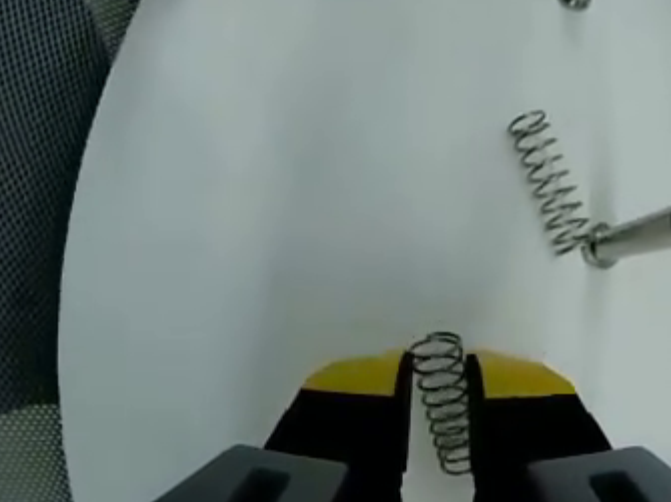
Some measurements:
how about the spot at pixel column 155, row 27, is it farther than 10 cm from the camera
Yes
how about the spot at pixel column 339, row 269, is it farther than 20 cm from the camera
No
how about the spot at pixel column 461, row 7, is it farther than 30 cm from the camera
No
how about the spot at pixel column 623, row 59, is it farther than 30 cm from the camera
No
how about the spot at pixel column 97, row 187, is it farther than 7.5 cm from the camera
Yes
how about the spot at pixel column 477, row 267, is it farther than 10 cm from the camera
Yes
